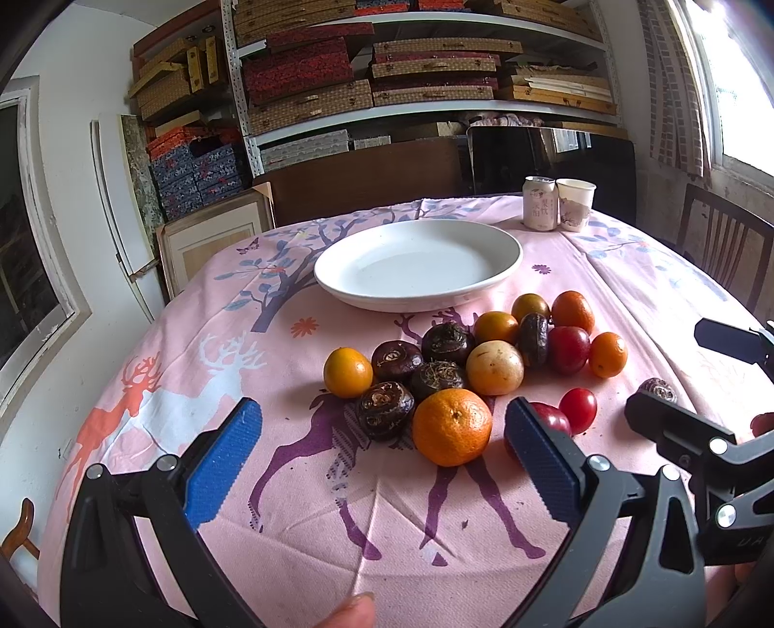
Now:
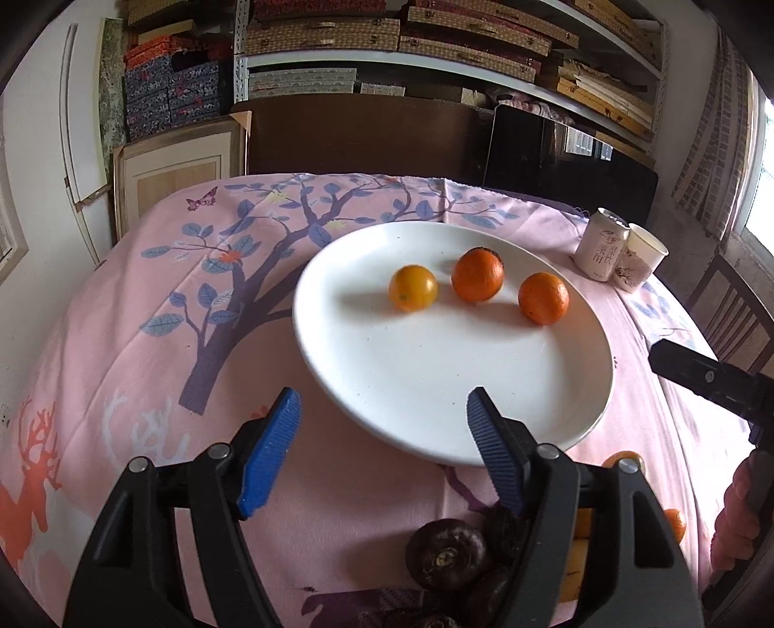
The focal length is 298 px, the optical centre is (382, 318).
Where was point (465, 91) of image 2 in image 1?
[439, 124]
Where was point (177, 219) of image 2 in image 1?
[234, 259]
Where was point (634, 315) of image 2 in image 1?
[577, 243]
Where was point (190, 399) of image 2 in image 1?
[258, 328]
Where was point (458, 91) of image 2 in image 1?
[434, 126]
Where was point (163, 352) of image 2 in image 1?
[240, 314]
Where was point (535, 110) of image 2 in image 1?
[503, 122]
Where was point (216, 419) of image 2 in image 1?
[275, 331]
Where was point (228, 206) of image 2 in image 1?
[269, 246]
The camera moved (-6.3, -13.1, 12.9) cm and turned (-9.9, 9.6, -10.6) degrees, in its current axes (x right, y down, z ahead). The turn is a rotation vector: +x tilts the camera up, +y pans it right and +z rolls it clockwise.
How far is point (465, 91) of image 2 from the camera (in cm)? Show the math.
Match in image 1: (439, 124)
Lens distortion: too large to triangulate
Estimated depth ≈ 85.0 cm
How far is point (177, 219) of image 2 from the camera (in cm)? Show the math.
Match in image 1: (234, 259)
Lens distortion: too large to triangulate
Estimated depth ≈ 34.1 cm
